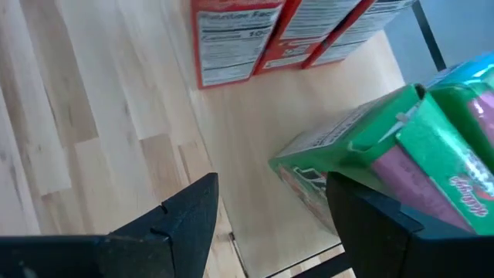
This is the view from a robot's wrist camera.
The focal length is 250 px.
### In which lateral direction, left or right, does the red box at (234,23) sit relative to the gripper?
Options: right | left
left

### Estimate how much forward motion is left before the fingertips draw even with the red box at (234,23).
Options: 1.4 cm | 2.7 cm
2.7 cm

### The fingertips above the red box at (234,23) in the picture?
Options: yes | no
no

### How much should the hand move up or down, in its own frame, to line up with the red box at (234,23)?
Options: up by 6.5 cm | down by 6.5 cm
up by 6.5 cm

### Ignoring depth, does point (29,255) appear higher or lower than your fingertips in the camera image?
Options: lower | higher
lower

